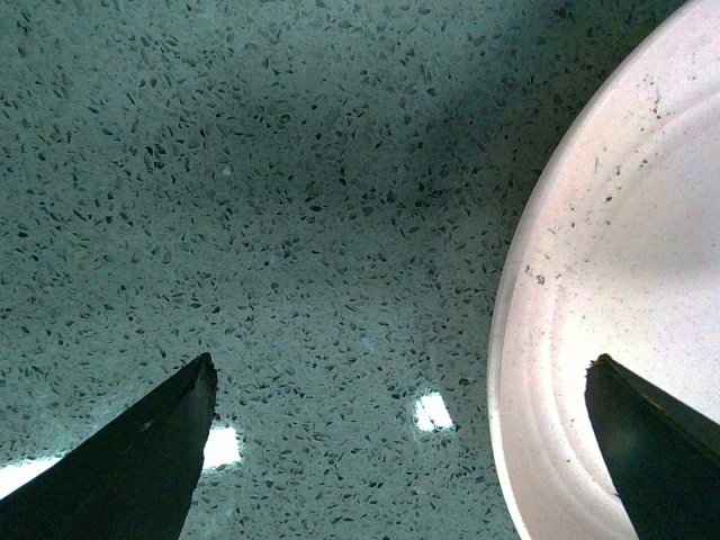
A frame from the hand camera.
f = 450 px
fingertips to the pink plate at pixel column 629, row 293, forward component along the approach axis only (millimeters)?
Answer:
42 mm
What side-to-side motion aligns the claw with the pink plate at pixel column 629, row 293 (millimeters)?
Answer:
right by 76 mm
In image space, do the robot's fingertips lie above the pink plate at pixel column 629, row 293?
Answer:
no
